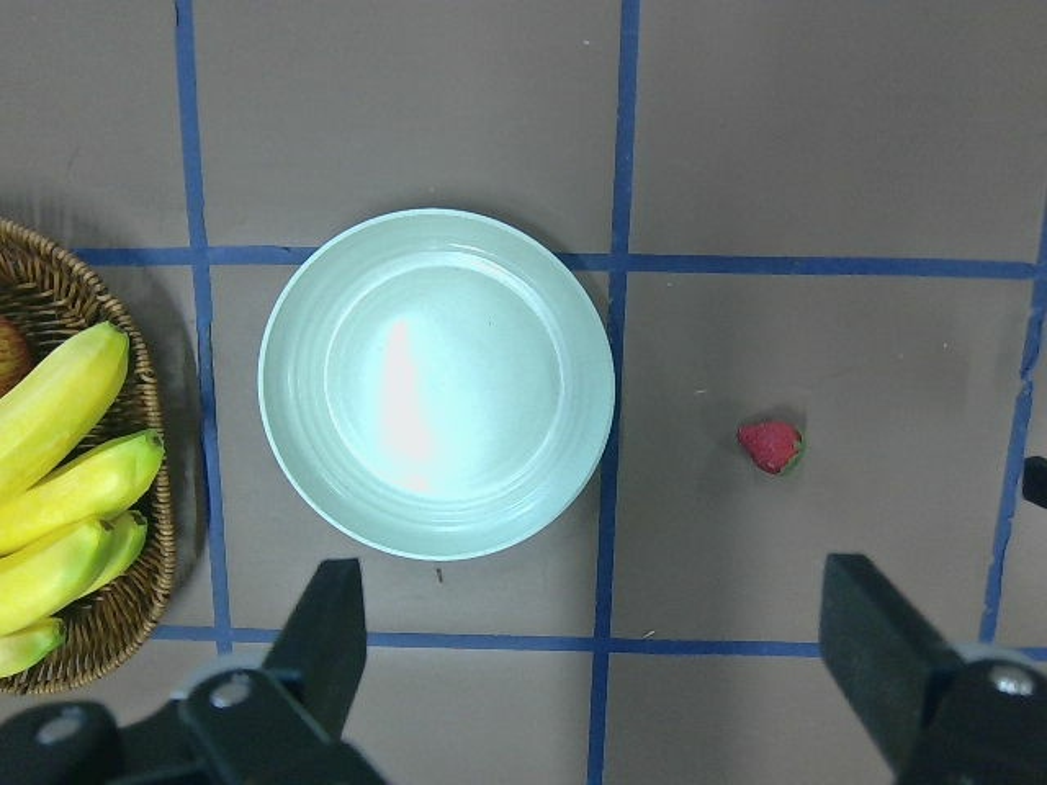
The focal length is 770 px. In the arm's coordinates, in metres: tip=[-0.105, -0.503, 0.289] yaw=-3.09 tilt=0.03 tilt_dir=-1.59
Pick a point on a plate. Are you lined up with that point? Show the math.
Plate: pixel (437, 372)
Where the gripper would land: (567, 372)
Gap right in the picture ~ -0.074 m
Gap up in the picture ~ 0.001 m
Picture right, in the arm's axes = (cos(yaw), sin(yaw)) = (cos(-3.09), sin(-3.09)) = (-0.999, -0.052)
Picture up, in the arm's axes = (-sin(yaw), cos(yaw)) = (0.052, -0.999)
Move = gap right * picture right + gap up * picture up = -0.074 * (-0.999, -0.052) + 0.001 * (0.052, -0.999) = (0.074, 0.003) m
Target = tip + move = (-0.105, -0.503) + (0.074, 0.003) = (-0.031, -0.500) m
Length of the move = sqrt(0.074**2 + 0.003**2) = 0.074 m
Lined up (within 0.02 m)? 0.074 >= 0.02, so no
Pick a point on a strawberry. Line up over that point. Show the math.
Strawberry: pixel (772, 442)
Where the gripper would land: (567, 372)
Gap right in the picture ~ 0.114 m
Gap up in the picture ~ -0.039 m
Picture right, in the arm's axes = (cos(yaw), sin(yaw)) = (cos(-3.09), sin(-3.09)) = (-0.999, -0.052)
Picture up, in the arm's axes = (-sin(yaw), cos(yaw)) = (0.052, -0.999)
Move = gap right * picture right + gap up * picture up = 0.114 * (-0.999, -0.052) + (-0.039) * (0.052, -0.999) = (-0.116, 0.033) m
Target = tip + move = (-0.105, -0.503) + (-0.116, 0.033) = (-0.221, -0.470) m
Length of the move = sqrt((-0.116)**2 + 0.033**2) = 0.121 m
Lined up to begin with (within 0.02 m)? 0.121 >= 0.02, so no
